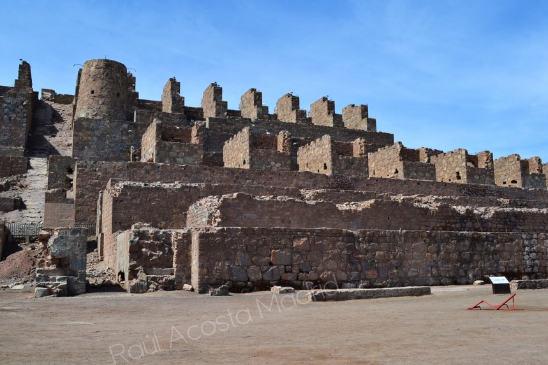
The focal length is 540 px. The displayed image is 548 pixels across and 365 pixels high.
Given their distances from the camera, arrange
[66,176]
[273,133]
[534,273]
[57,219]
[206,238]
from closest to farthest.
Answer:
[206,238] → [534,273] → [57,219] → [66,176] → [273,133]

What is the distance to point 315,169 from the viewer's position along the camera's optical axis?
23.8 m

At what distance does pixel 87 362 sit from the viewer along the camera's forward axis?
4591 mm

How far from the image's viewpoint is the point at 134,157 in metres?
25.4

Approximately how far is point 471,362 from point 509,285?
691 cm

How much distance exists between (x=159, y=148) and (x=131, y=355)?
660 inches

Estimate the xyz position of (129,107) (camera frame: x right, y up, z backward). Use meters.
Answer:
(-8.31, 4.34, -31.10)

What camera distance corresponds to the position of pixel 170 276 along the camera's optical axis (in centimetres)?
1046

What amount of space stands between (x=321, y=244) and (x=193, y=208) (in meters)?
4.22

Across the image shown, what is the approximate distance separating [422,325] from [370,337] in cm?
103

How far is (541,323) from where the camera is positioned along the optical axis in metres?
6.43

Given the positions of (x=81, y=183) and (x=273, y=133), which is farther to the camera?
(x=273, y=133)

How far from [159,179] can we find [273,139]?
7.21m

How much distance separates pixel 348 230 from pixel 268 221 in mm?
2762

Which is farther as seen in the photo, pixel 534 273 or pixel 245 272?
pixel 534 273

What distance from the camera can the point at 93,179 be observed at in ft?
57.6

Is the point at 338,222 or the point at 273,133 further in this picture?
the point at 273,133

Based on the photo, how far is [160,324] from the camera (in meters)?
6.72

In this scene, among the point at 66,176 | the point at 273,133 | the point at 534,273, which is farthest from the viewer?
the point at 273,133

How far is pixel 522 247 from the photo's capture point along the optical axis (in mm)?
13232

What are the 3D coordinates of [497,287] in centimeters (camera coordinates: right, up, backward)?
(414, -195, -1020)

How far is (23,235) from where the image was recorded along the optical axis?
16.0 metres

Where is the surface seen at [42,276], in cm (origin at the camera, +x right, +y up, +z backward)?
(-455, -186, -1060)
